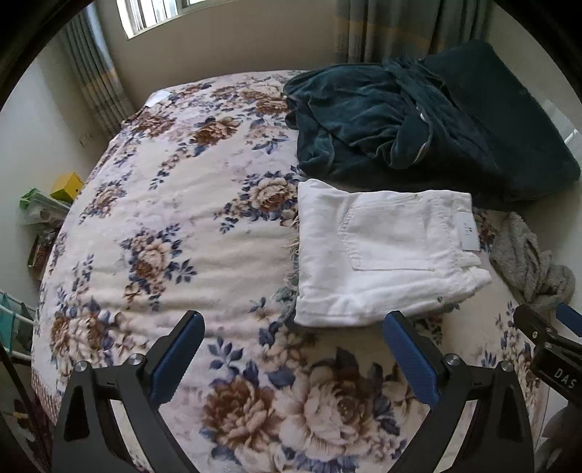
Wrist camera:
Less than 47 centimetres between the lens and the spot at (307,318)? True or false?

true

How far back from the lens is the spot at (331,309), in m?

~0.267 metres

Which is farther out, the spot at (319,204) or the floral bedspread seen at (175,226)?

the floral bedspread seen at (175,226)

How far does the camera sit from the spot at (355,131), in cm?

~51.0 centimetres

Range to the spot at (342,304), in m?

~0.268 metres

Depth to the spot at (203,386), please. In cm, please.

~32.4 centimetres

